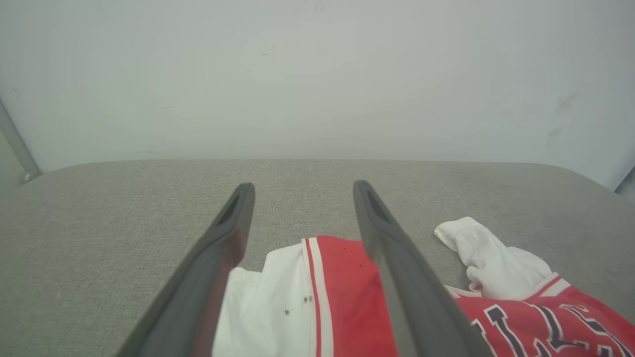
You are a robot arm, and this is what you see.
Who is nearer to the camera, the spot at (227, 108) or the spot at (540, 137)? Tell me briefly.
The spot at (227, 108) is closer to the camera.
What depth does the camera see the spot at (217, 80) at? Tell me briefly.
Looks like 511 millimetres.
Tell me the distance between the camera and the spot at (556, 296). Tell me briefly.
I'd estimate 212 millimetres.
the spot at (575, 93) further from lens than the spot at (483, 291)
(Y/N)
Y.
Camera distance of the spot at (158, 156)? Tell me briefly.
581 millimetres from the camera.
